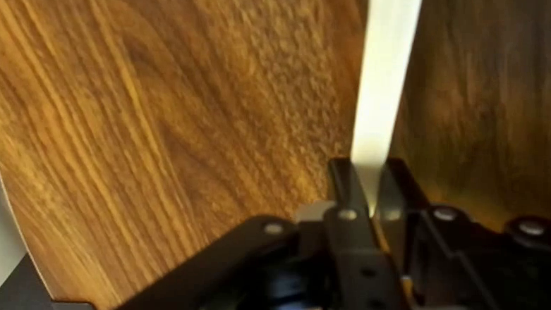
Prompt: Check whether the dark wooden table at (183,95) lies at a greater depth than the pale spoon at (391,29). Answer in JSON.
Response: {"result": true}

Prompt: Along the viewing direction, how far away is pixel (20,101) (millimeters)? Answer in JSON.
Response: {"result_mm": 220}

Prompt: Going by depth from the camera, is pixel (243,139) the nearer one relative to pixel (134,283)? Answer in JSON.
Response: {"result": true}

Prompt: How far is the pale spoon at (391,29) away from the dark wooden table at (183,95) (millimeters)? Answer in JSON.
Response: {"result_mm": 90}

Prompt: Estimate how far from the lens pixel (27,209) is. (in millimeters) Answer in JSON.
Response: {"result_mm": 261}

